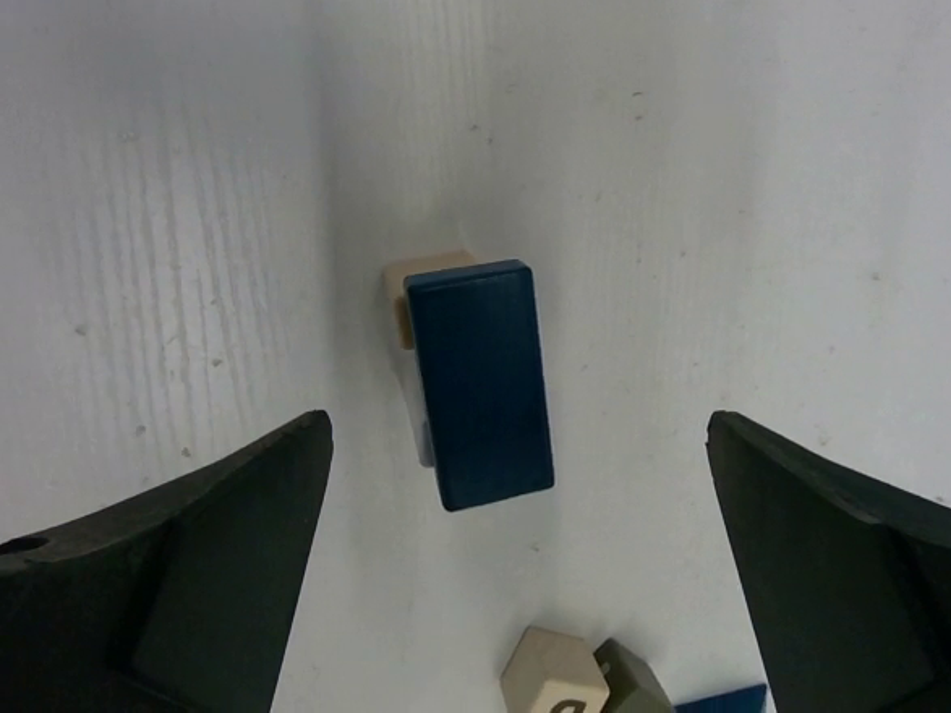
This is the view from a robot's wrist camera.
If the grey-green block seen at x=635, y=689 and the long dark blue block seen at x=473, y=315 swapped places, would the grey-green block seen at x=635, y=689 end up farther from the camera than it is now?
no
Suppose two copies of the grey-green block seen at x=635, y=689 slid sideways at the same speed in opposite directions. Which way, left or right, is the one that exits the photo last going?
left
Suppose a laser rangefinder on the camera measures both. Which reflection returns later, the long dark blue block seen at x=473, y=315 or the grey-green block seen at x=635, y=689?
the grey-green block
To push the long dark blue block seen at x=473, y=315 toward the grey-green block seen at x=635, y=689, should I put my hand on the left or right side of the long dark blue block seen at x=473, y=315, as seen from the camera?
left
